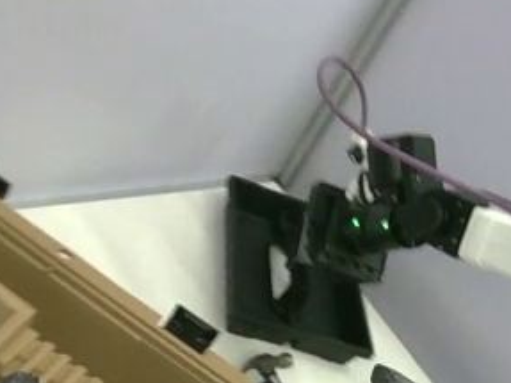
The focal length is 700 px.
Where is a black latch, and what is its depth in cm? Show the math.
Position in the image: (191, 328)
Edges: (171, 316), (211, 343)
Apparent size = sqrt((211 - 171)^2 + (343 - 316)^2) = 48 px
Actual size ≈ 4.6 cm
Depth = focal length * actual size / apparent size = 700 * 4.6 / 48 = 67.1 cm
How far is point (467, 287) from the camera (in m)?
0.985
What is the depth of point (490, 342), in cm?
97.4
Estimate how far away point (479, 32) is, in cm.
90.1
